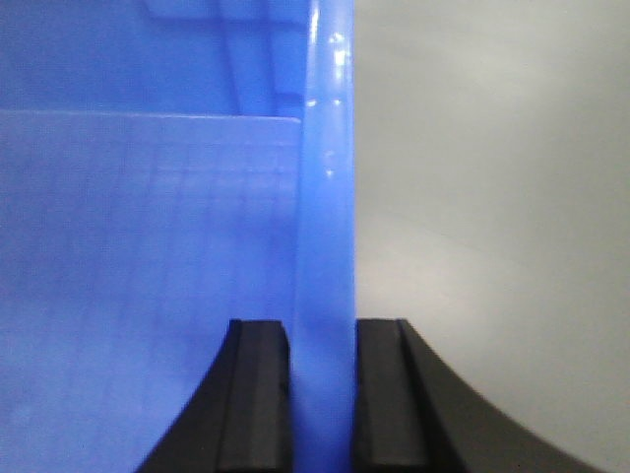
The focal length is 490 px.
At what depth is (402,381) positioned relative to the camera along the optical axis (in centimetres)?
9.4

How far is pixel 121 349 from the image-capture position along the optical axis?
26.8cm

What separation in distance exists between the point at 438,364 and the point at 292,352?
1.20 inches

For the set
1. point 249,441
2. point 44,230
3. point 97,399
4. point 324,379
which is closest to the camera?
point 249,441

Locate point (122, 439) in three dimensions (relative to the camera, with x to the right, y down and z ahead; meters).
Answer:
(-0.096, 0.112, 0.251)

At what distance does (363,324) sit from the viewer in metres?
0.11

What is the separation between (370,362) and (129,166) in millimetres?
247

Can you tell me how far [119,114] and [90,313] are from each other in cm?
13.4

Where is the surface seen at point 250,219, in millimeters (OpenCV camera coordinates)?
(-37, -1, 300)

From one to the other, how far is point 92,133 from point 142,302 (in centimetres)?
11.9

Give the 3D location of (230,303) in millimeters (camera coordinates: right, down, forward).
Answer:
(-47, 48, 286)

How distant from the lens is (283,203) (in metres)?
0.31

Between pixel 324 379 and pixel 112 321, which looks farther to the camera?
pixel 112 321

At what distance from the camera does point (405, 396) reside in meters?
0.09

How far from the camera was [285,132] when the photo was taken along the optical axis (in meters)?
0.33

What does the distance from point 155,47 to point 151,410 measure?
20.1 centimetres

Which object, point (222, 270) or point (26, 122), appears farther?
point (26, 122)

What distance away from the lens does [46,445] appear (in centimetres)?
25.1

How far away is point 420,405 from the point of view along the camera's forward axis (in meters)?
0.09

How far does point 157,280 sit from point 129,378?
0.179 feet

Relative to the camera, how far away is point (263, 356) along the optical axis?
0.10 metres

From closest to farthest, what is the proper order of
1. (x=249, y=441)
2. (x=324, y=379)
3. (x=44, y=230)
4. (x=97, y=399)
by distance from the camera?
(x=249, y=441)
(x=324, y=379)
(x=97, y=399)
(x=44, y=230)
